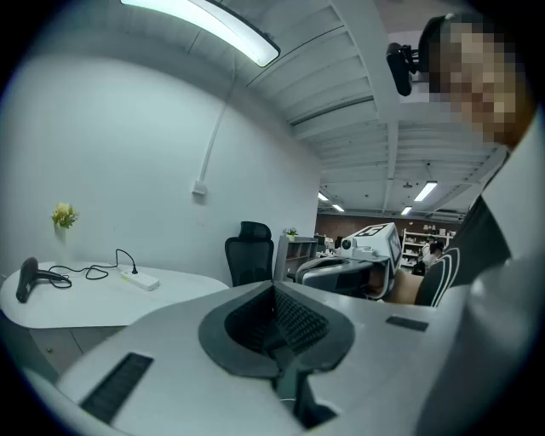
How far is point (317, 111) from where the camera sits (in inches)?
50.64

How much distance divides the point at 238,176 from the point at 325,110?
135.9 centimetres

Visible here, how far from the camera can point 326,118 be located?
1286 mm

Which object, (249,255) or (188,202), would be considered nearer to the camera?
(188,202)

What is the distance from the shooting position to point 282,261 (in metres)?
1.519

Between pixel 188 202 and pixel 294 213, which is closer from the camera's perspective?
pixel 188 202

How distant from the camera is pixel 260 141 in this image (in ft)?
4.127

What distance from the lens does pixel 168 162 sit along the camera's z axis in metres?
0.707

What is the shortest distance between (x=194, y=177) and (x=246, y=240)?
0.656 meters

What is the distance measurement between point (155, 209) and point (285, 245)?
1.318 meters

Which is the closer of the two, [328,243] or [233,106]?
[233,106]

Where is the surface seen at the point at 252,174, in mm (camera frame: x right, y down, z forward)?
(-208, -427, 1230)

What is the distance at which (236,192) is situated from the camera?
1.120 m

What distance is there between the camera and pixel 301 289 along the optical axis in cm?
9.8

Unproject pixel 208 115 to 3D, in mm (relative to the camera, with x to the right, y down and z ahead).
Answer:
(-550, -868, 846)

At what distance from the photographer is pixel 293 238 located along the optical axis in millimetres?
1581

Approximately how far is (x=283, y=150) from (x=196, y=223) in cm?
132.7

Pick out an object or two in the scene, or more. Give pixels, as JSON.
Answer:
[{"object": "dryer", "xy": [28, 279]}]
